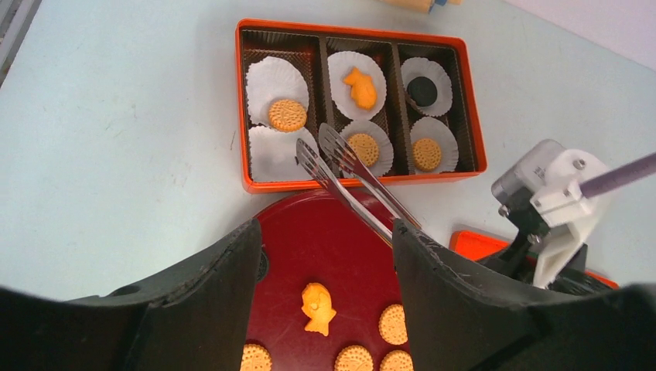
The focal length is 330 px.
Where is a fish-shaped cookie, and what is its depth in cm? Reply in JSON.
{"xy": [317, 309], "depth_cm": 39.1}
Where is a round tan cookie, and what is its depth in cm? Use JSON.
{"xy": [288, 115], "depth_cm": 41.7}
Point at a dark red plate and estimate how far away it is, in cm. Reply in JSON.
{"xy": [324, 249], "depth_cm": 42.0}
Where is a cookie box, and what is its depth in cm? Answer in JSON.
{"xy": [299, 42], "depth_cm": 43.4}
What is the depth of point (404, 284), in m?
0.124
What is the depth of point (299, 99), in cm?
43.6
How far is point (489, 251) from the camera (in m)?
0.493
